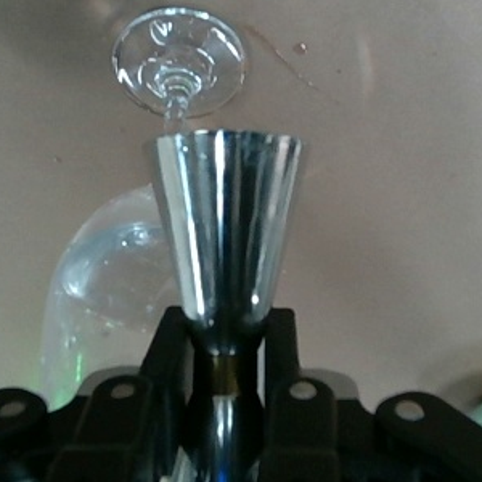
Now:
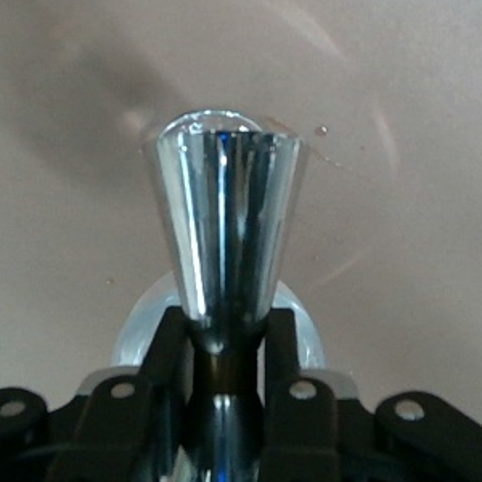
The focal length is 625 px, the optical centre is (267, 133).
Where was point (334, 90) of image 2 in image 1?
[322, 9]
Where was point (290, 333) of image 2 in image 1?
on the gripper
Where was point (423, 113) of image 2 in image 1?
[408, 47]
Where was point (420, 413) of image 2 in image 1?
on the gripper
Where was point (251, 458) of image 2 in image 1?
moved
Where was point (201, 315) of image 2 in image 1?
moved
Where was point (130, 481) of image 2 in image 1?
on the gripper
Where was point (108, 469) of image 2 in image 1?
on the gripper
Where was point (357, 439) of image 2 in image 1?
on the gripper
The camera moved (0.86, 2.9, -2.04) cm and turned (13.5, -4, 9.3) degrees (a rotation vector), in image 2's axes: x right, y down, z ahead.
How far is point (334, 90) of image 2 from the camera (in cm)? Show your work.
Match in image 1: (322, 9)
Lens distortion: small
With the camera's turn undone = (322, 9) rotated by (-13.5, 4, -9.3) degrees = (356, 146)
Shift in y = 146 − 90 = 56 px
Pixels from centre = 146 − 133 = 13 px
Depth = (focal length × move down − pixels from centre × move ahead) ÷ shift = (625 × 2.9 − 13 × (-2.04)) ÷ 56 = (1812.5 − (-26.52)) ÷ 56 = 1839.02 ÷ 56 = 32.8 cm
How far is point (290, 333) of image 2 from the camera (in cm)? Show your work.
Match in image 1: it moves with the camera, so can't triangulate
Depth ≈ 14.6 cm
